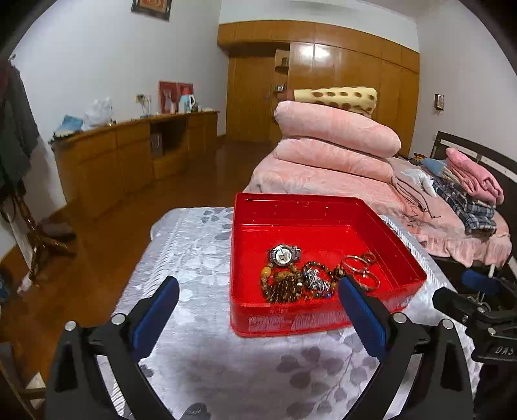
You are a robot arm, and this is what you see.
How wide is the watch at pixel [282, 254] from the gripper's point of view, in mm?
32
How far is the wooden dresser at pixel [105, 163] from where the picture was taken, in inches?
42.4
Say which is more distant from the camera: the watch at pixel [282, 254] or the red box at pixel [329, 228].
red box
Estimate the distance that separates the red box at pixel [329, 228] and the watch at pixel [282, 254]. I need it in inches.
6.2
